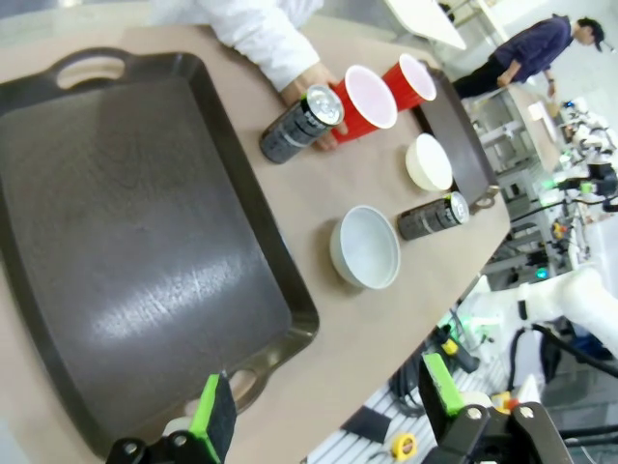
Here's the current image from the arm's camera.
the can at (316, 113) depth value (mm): 359
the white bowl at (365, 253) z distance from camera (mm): 504
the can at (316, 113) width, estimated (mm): 47
